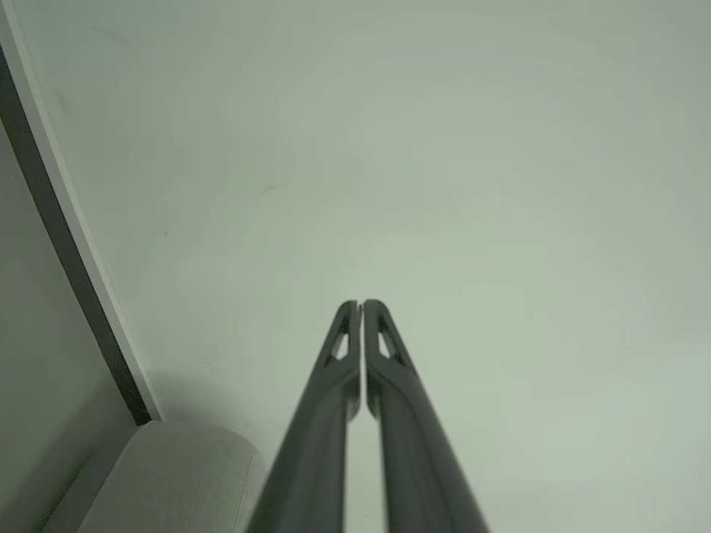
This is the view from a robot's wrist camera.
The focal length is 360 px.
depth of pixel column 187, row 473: 22.7 inches.
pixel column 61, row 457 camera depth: 23.5 inches.
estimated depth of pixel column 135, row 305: 26.1 inches.
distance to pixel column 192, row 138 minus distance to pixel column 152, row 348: -7.4 inches.
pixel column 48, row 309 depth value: 23.0 inches.
